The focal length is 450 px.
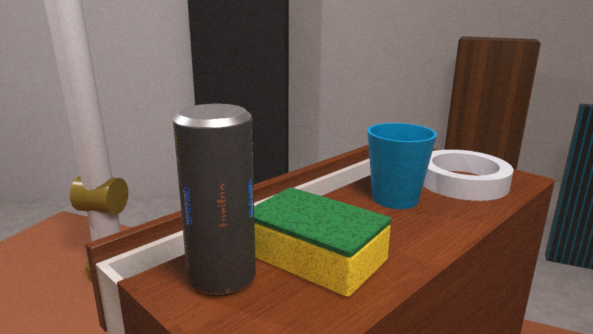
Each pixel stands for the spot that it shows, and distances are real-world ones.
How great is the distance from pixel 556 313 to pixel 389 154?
213.9cm

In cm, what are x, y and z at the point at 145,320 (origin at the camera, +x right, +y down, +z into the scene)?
(-10.8, 11.0, 32.6)

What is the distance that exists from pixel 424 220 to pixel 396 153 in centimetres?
7.3

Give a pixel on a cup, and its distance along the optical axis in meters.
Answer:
(399,162), 0.450 meters

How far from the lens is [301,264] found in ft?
1.154

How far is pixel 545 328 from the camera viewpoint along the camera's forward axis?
0.786 metres

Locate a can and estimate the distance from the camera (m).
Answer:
(216, 196), 0.303 m

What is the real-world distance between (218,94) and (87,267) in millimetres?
2099

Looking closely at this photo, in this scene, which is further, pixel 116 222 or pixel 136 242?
pixel 116 222

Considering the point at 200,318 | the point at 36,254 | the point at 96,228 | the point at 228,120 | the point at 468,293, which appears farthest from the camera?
the point at 36,254

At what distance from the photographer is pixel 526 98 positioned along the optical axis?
2.356m

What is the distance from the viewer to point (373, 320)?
31.2 cm

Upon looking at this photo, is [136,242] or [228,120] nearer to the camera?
[228,120]

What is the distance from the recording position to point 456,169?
57.9 centimetres

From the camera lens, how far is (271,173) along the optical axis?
2.926 meters

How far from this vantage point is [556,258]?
2523 millimetres

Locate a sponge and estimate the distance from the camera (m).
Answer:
(321,239), 0.335 m

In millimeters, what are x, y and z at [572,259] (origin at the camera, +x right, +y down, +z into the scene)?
(1512, 506, 2491)

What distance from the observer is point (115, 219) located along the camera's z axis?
884 millimetres
